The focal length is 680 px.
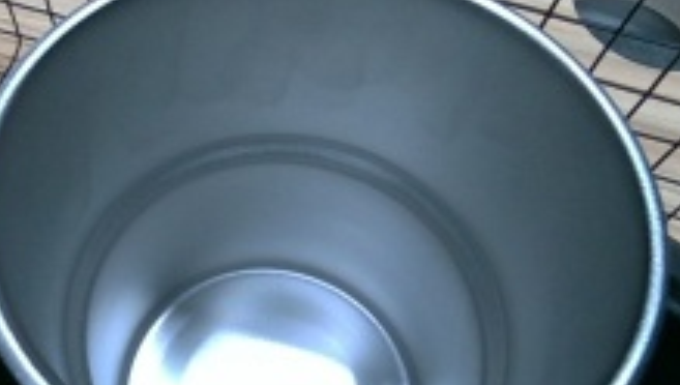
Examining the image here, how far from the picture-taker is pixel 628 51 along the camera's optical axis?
228mm

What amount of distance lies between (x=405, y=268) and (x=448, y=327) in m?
0.012

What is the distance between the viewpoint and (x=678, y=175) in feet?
0.676

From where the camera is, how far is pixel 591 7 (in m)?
0.235

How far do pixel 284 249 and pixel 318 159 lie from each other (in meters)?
0.023

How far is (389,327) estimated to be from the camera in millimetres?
121

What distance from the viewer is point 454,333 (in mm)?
106

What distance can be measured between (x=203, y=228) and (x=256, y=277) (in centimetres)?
1.8

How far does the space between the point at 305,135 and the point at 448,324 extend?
37 millimetres

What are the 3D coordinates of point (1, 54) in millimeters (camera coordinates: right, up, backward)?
(-102, 42, -192)

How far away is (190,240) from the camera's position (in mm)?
113

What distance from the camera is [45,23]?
20.0cm

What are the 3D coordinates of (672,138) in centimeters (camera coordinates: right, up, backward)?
(9.5, 1.5, -21.2)

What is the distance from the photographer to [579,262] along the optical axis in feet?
0.281

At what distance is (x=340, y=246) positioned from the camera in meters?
0.119

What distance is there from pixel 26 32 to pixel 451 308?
16.0 cm

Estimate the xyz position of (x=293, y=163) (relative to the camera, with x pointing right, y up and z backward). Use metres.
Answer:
(-0.008, 0.005, -0.108)
